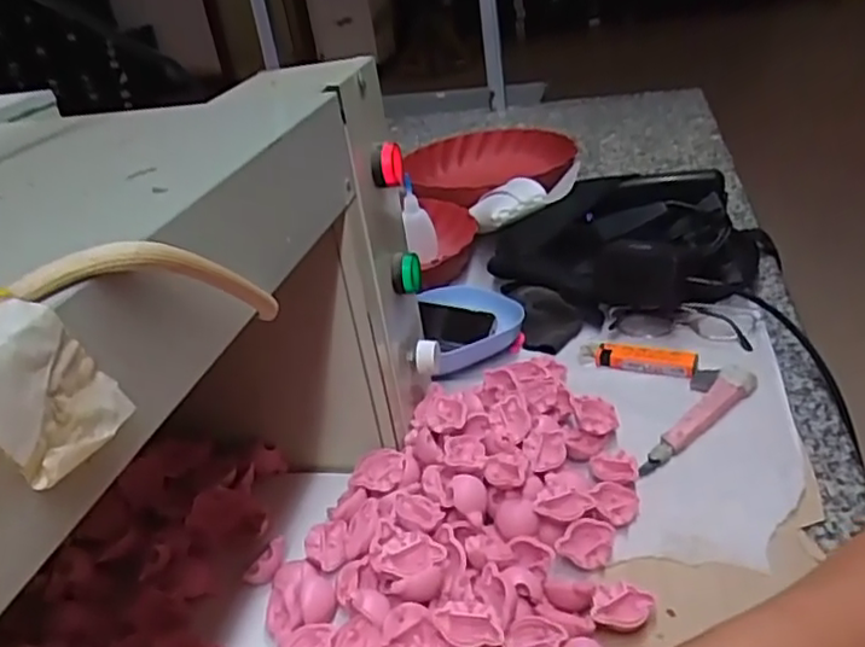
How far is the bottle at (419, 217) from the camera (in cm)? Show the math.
Endpoints: (407, 173), (426, 268)
Actual size: about 11.2 cm
Apparent size = sqrt((426 - 407)^2 + (268 - 173)^2) = 97 px
Focal length: about 730 px
Distance from the camera = focal length * actual size / apparent size = 730 * 11.2 / 97 = 84.3 cm
